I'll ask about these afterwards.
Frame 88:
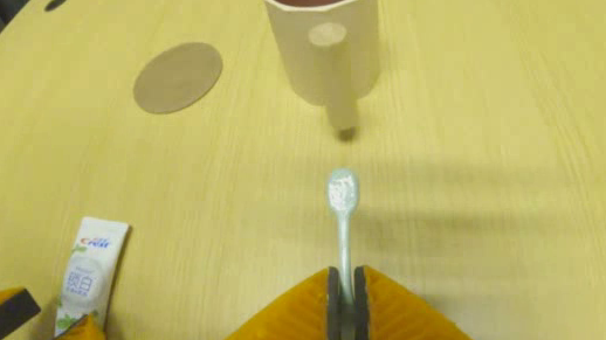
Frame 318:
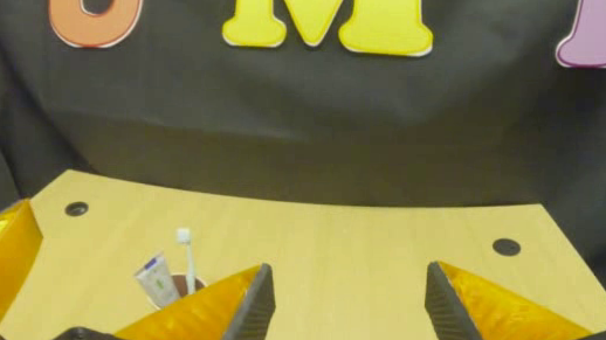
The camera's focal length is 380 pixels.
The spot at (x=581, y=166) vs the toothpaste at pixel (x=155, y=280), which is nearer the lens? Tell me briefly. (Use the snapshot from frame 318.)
That's the toothpaste at pixel (x=155, y=280).
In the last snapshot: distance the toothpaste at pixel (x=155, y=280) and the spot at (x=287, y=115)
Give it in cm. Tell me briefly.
Best guess: 40.8 centimeters.
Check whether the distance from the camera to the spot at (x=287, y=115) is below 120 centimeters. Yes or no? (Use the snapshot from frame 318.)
Yes.
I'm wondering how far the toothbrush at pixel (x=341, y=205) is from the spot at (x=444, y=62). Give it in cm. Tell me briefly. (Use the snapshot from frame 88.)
approx 19.6 centimeters
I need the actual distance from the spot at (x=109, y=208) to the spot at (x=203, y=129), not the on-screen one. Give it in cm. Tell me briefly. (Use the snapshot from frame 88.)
Straight line: 10.6 centimeters.
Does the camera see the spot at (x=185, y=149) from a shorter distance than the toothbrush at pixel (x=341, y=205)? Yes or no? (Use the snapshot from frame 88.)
No.
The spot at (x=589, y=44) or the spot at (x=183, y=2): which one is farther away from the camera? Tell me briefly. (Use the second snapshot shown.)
The spot at (x=183, y=2) is the farther one.
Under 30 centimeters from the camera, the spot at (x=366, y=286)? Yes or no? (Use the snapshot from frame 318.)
No.
